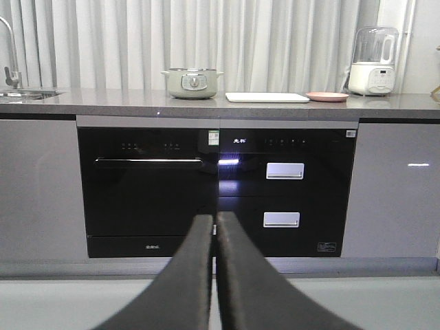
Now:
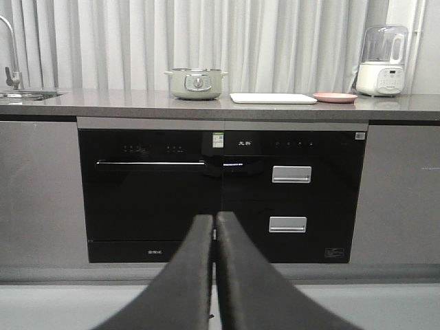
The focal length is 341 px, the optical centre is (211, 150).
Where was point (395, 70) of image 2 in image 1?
[386, 70]
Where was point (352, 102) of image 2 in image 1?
[343, 101]
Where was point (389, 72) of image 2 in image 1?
[380, 72]
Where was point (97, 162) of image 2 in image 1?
[97, 159]
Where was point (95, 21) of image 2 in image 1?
[93, 22]
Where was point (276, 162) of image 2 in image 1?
[270, 159]
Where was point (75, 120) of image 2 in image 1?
[75, 119]
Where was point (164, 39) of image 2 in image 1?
[161, 40]
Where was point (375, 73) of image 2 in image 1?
[366, 73]
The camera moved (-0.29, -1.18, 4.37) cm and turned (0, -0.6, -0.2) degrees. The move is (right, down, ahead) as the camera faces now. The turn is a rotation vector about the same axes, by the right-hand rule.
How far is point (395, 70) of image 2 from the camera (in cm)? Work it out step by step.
Match in image 1: (386, 70)
Lens distortion: small
Without the rotation = (386, 70) rotated by (0, 0.6, 0.2) degrees = (391, 70)
Disparity in x = 391 - 395 = -4 px, too small to triangulate
Estimated depth ≈ 175.3 cm
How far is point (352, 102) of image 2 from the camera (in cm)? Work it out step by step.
Match in image 1: (343, 101)
Lens distortion: small
Without the rotation = (343, 101) rotated by (0, 0.6, 0.2) degrees = (347, 101)
Disparity in x = 347 - 352 = -5 px, too small to triangulate
Estimated depth ≈ 156.6 cm
